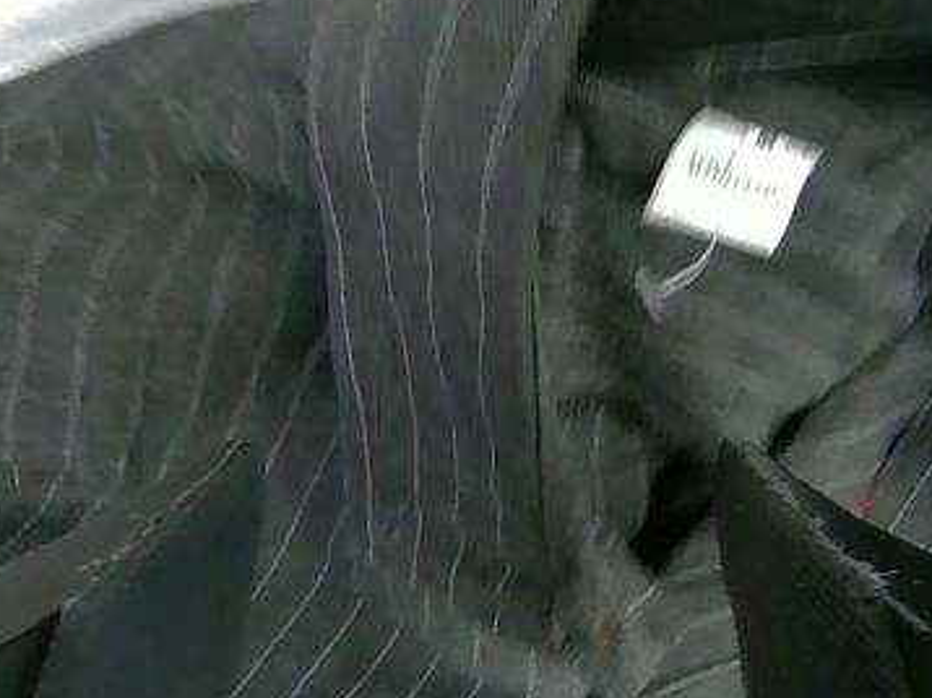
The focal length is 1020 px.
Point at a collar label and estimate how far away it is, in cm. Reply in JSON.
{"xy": [738, 183], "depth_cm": 16.5}
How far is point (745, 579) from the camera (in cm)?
12.5
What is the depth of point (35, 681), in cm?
7.5
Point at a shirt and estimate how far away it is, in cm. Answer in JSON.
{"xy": [410, 363], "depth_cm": 14.1}
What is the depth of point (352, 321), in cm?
14.6
